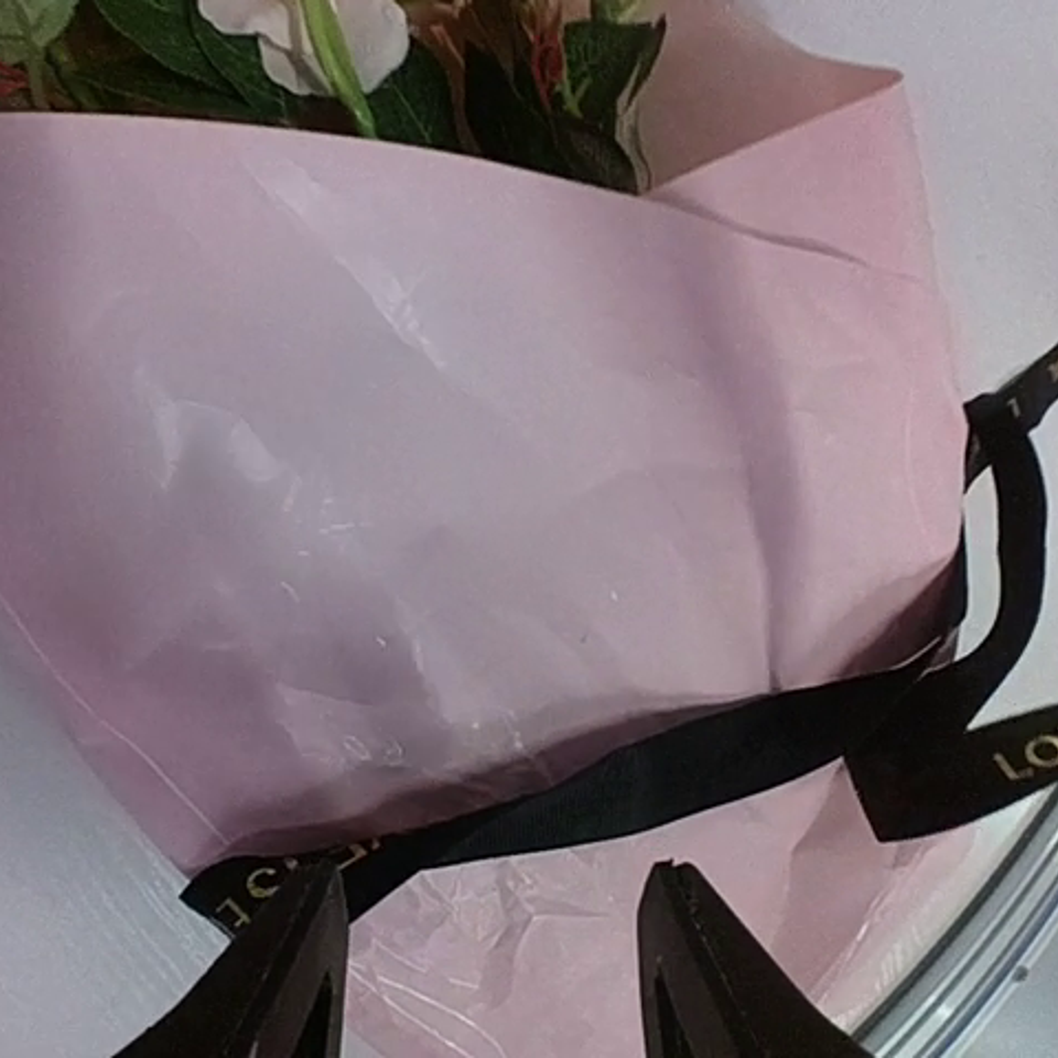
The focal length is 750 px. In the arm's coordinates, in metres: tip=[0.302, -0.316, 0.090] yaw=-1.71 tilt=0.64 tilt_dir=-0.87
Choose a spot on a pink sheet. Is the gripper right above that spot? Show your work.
Pink sheet: pixel (373, 472)
Going straight down, the gripper lands at: (401, 797)
Error right in the image: about -0.007 m
Error up in the image: about 0.060 m
Image right, in the arm's axes = (cos(yaw), sin(yaw)) = (cos(-1.71), sin(-1.71)) = (-0.139, -0.990)
Image up, in the arm's axes = (-sin(yaw), cos(yaw)) = (0.990, -0.139)
Move = error right * image right + error up * image up = -0.007 * (-0.139, -0.990) + 0.060 * (0.990, -0.139) = (0.060, -0.001) m
Target = tip + move = (0.302, -0.316) + (0.060, -0.001) = (0.362, -0.317) m
Distance to move = sqrt(0.060^2 + (-0.001)^2) = 0.060 m
Lined up (within 0.02 m)? 0.060 >= 0.02, so no
